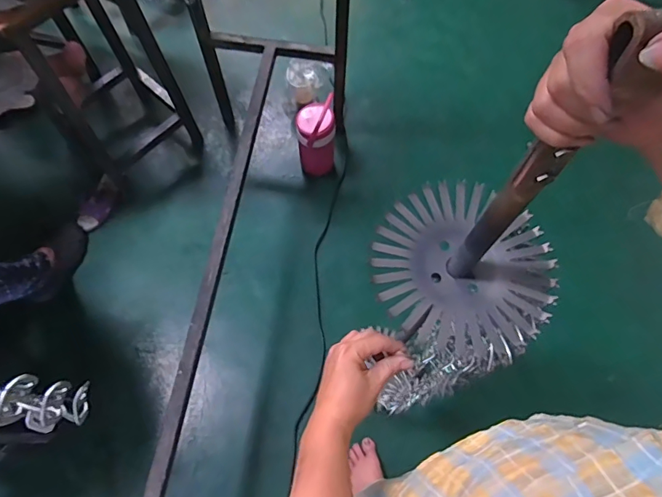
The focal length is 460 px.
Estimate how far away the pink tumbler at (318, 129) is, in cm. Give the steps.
Edges: (313, 102), (318, 177)
Real span ~ 21.7 cm
Apparent span = sqrt((318 - 313)**2 + (177 - 102)**2) = 75 px
Depth = focal length * real span / apparent span = 460 * 21.7 / 75 = 133.1 cm
